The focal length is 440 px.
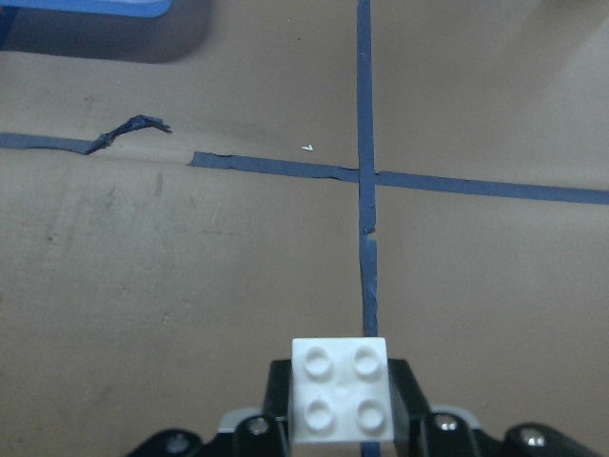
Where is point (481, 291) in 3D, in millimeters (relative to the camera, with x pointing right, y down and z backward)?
(95, 37, -245)

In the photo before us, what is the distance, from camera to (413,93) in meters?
0.30

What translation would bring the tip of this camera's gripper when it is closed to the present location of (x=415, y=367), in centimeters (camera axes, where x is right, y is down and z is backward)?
(4.3, 1.2, -6.4)

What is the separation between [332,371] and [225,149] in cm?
16.4

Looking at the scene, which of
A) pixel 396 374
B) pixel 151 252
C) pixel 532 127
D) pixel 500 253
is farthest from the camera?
pixel 532 127

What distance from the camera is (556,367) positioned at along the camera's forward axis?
0.760 feet

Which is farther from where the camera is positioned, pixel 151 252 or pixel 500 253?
pixel 500 253

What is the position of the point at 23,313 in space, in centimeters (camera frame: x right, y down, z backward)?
(-14.0, 4.3, -21.4)

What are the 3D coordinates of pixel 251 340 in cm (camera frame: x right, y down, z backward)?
(-2.9, 5.8, -22.0)

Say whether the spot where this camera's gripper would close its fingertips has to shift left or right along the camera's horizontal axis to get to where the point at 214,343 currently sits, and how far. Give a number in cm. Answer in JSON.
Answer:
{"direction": "left", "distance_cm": 5.8}

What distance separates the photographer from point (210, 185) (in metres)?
0.25

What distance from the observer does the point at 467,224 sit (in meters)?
0.26

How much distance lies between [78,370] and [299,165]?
0.16m

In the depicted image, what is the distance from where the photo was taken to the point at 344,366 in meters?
0.15

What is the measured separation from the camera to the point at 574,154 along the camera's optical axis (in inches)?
11.56

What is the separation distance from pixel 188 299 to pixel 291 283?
0.05m

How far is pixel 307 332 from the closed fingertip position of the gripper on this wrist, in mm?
67

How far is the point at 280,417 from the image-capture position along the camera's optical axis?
11.9 centimetres

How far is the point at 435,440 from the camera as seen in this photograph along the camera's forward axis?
106 mm

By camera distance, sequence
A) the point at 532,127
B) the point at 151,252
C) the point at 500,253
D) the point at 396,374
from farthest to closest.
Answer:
the point at 532,127 → the point at 500,253 → the point at 151,252 → the point at 396,374

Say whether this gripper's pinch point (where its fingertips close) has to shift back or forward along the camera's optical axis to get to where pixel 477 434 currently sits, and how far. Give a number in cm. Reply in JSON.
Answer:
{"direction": "back", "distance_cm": 4.4}

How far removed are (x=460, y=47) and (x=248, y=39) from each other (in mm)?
155

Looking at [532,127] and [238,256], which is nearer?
[238,256]

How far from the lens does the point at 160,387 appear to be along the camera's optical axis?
20.7 cm

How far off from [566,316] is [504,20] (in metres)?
0.23

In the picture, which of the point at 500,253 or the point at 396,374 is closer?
the point at 396,374

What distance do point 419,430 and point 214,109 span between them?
0.22 meters
